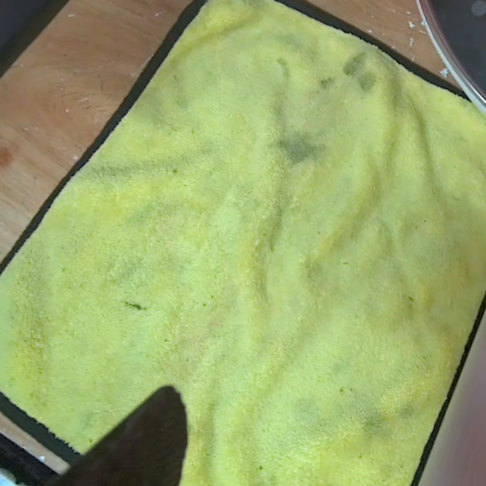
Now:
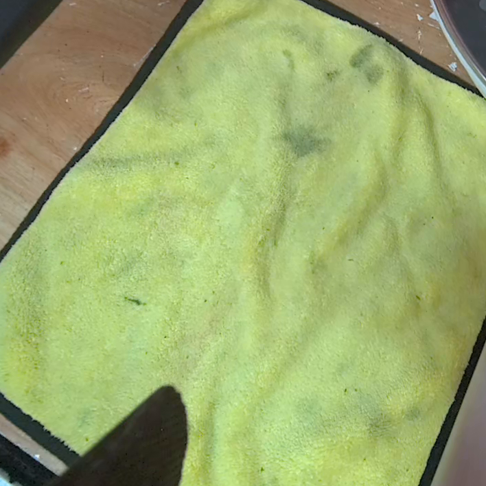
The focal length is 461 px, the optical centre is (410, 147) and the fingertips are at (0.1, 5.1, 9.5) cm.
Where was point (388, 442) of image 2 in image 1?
[382, 440]
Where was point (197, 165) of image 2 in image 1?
[195, 172]
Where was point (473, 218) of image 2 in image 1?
[464, 221]
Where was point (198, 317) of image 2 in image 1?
[197, 321]
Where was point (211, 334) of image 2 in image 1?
[210, 337]
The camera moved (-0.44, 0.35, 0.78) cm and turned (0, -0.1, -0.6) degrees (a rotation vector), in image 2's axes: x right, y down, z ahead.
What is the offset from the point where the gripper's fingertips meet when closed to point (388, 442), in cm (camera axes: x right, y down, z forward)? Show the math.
Same point in image 1: (382, 440)
Lens distortion: small
Corrected for the turn = (382, 440) rotated by (0, 0.1, 0.6) degrees = (380, 440)
Disparity in x = 380 - 388 = -8 px, too small to triangulate
Depth: about 25.4 cm
Right of the camera: about -1.2 cm
Down from the camera: about 15.2 cm
Offset = (right, down, depth) - fingertips = (-1.2, 15.2, 25.4) - (0.1, 5.1, 9.5) = (-1.3, 10.1, 15.9) cm
Between the fingers? no
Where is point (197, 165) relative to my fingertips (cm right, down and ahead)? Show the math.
Same point in image 1: (195, 172)
Lens distortion: small
Corrected for the turn = (195, 172) rotated by (0, 0.1, 0.6) degrees = (196, 170)
Disparity in y = 170 - 165 = 5 px, too small to triangulate
Depth: about 30.9 cm
Right of the camera = (x - centre x) * depth / focal length = (197 - 410) * 30.9 / 461 = -14.3 cm
Down from the camera = (y - centre y) * depth / focal length = (165 - 147) * 30.9 / 461 = 1.2 cm
Offset = (right, down, depth) - fingertips = (-14.3, 1.2, 30.9) - (0.1, 5.1, 9.5) = (-14.4, -3.9, 21.4) cm
Between the fingers? no
